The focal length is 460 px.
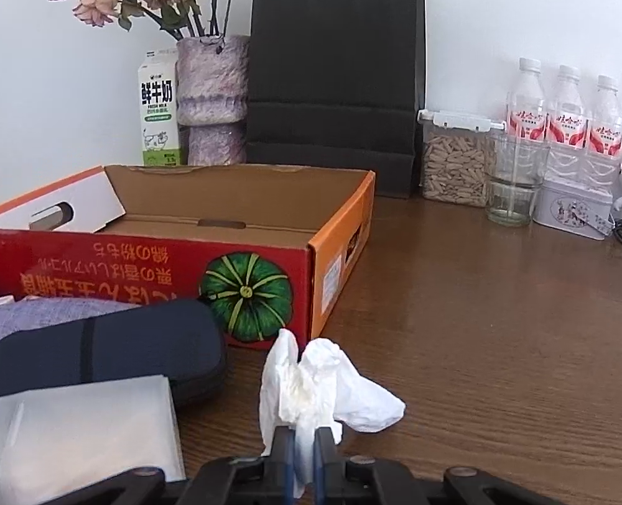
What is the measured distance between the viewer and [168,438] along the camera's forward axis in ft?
0.514

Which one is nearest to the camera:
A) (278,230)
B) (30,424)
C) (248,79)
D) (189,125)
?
(30,424)

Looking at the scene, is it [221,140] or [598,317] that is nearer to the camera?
[598,317]

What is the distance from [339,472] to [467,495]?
0.109 feet

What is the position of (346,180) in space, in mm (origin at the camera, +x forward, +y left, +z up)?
(453, -35, 72)

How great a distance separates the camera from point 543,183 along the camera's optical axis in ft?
1.783

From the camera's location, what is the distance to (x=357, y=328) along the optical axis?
0.310 metres

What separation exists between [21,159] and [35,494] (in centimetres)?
120.0

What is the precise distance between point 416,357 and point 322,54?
0.493 meters

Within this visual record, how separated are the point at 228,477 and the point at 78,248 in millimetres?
259

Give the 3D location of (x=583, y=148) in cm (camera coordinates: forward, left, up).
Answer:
(58.3, -39.4, 16.7)

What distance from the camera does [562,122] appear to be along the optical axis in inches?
22.86

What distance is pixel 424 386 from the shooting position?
9.79 inches

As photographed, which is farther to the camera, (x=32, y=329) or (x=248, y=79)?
(x=248, y=79)

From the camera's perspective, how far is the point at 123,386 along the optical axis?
0.603 ft

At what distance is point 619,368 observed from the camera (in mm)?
262

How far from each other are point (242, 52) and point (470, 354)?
0.595m

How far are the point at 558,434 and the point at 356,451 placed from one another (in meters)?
0.112

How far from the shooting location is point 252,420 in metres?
0.222

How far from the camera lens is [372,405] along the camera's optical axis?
170 mm

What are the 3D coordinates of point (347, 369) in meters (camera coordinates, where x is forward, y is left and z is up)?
(0.165, -0.013, -0.042)

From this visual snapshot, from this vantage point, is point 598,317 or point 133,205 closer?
point 598,317

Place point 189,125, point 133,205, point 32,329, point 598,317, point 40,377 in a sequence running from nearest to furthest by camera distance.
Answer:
point 40,377 < point 32,329 < point 598,317 < point 133,205 < point 189,125
